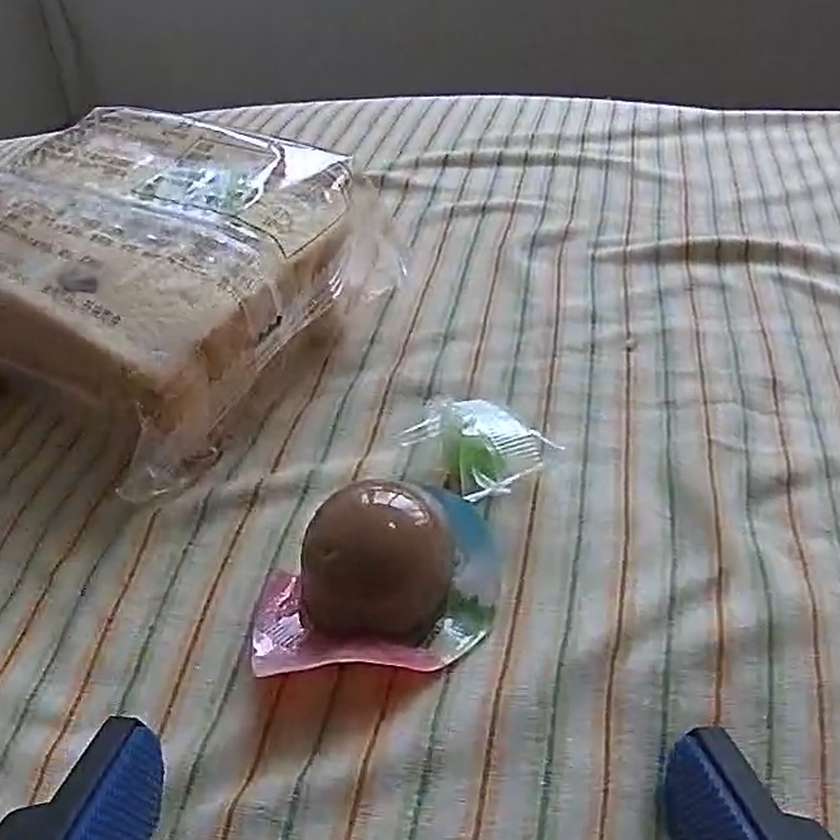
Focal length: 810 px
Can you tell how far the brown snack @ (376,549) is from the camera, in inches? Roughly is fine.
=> 5
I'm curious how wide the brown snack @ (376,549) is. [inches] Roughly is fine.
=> 1
